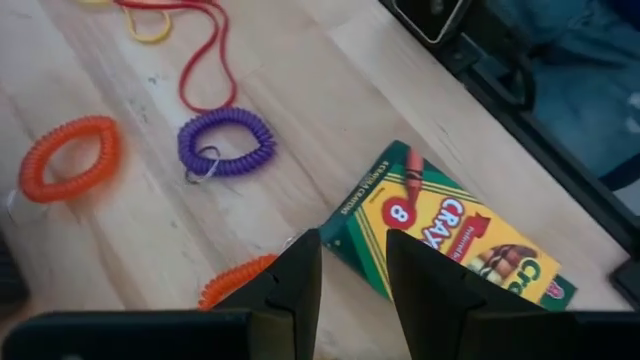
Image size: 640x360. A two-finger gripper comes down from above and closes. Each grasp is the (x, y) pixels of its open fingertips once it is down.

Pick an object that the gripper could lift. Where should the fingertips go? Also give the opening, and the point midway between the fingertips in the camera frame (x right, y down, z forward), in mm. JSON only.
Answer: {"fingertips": [[227, 96], [229, 196]], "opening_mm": 63, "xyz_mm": [-55, -23, 189]}

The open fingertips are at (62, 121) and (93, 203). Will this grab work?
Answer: Yes

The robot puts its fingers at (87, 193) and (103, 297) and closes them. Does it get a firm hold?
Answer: No

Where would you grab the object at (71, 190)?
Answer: [[38, 117], [111, 213]]

